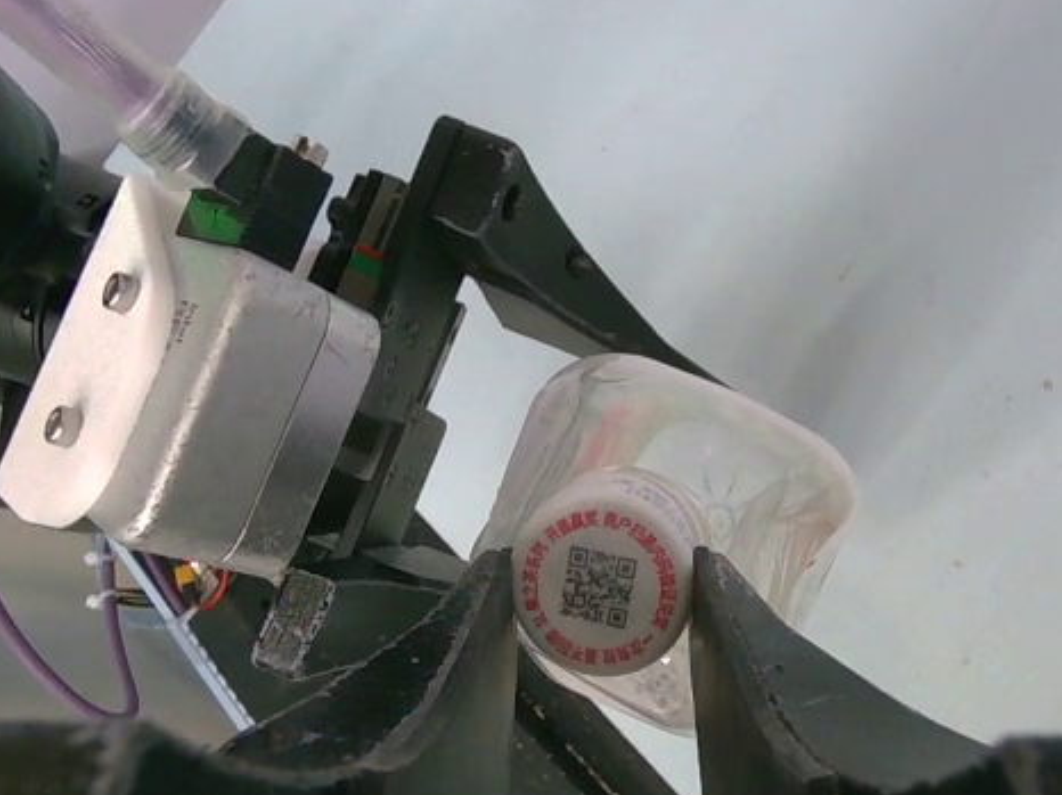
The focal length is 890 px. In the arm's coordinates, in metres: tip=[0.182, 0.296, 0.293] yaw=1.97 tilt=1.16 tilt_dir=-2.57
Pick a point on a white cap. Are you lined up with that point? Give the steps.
White cap: pixel (605, 550)
Spot straight below the gripper: (604, 570)
Offset right in the picture ≈ 0.005 m
Offset up in the picture ≈ 0.002 m
Picture right, in the arm's axes = (cos(yaw), sin(yaw)) = (cos(1.97), sin(1.97)) = (-0.389, 0.921)
Picture up, in the arm's axes = (-sin(yaw), cos(yaw)) = (-0.921, -0.389)
Move = offset right * picture right + offset up * picture up = 0.005 * (-0.389, 0.921) + 0.002 * (-0.921, -0.389) = (-0.004, 0.004) m
Goal = tip + move = (0.182, 0.296) + (-0.004, 0.004) = (0.178, 0.300) m
Distance to move = sqrt((-0.004)^2 + 0.004^2) = 0.006 m
Lined up (within 0.02 m)? 0.006 < 0.02, so yes
